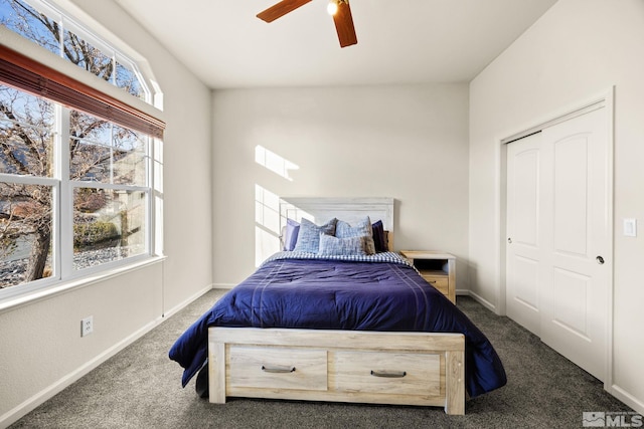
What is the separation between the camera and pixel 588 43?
6.61 ft

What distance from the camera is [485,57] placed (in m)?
3.17

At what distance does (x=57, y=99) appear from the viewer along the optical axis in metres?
1.81

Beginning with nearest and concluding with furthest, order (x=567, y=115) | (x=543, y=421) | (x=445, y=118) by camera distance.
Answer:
(x=543, y=421) < (x=567, y=115) < (x=445, y=118)

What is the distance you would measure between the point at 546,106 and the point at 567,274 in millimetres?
1410

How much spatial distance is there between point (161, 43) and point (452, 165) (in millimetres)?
3682

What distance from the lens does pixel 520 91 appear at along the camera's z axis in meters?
2.77

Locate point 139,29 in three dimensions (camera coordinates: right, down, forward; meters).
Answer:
(-1.67, -1.70, 2.60)

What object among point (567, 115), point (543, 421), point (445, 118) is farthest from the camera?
point (445, 118)

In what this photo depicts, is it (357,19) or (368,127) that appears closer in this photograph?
(357,19)

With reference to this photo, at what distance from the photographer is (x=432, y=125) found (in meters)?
3.83

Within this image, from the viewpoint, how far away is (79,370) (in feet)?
6.49

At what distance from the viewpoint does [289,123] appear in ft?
13.0

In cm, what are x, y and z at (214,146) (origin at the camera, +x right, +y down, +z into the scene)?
(-153, -98, 406)

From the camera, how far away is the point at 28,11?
1.79 meters

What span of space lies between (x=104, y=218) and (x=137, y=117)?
3.02ft

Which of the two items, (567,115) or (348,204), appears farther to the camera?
(348,204)

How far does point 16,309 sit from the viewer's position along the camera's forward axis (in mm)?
1612

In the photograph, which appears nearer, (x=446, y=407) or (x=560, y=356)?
(x=446, y=407)

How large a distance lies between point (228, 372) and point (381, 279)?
3.88 ft

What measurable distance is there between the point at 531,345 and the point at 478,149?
2.26 meters

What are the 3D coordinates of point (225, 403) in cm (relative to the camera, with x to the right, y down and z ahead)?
(-58, 115, 173)

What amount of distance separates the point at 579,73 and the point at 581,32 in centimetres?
29
